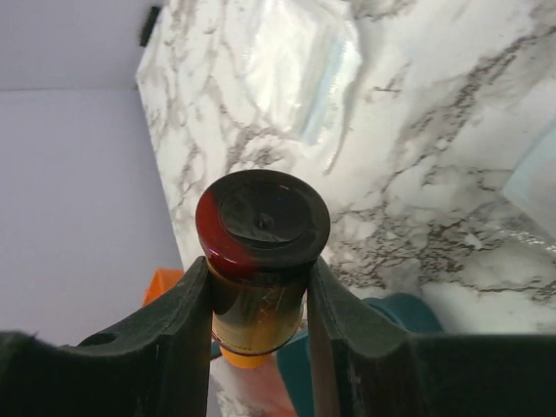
Q1. Give the 3D distance separating point 166,214 and point 260,182. Give it in centimetres.
A1. 52.5 centimeters.

Q2. Guess how far point 279,268 is from the lens. Give it in centimetres.
A2. 11.3 centimeters.

Q3. Tell me the distance from the viewpoint to point 166,214. Give it in centimetres.
A3. 62.9 centimeters.

Q4. What's the depth of point 78,158 in this frame (centimetres)?
A4. 58.0 centimeters.

Q5. At what distance from the camera does point 220,122 appear (centimetres)?
A5. 37.2 centimeters.

